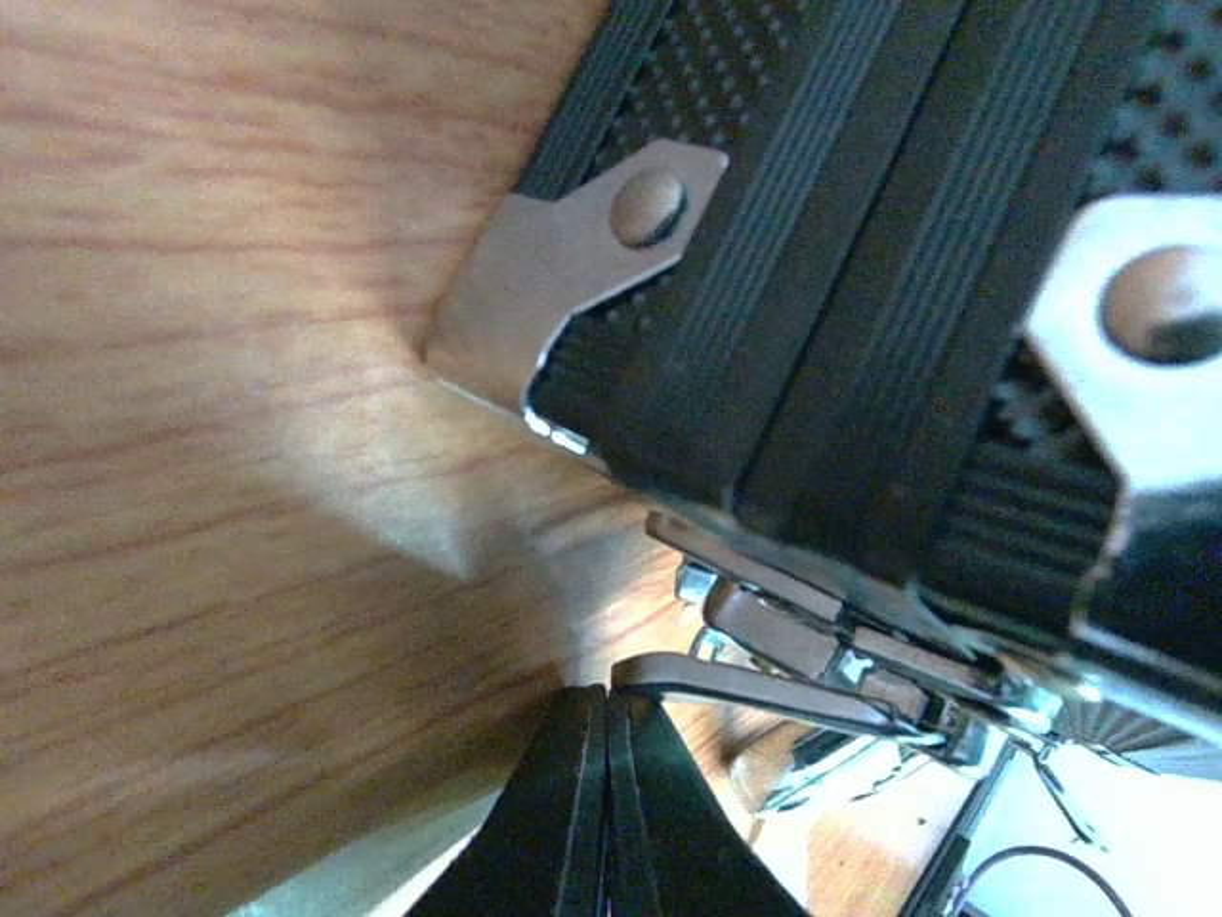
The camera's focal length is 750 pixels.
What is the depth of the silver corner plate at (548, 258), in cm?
5.7
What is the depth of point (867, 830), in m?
0.281
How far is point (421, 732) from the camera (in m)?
0.075
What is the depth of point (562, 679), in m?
0.092
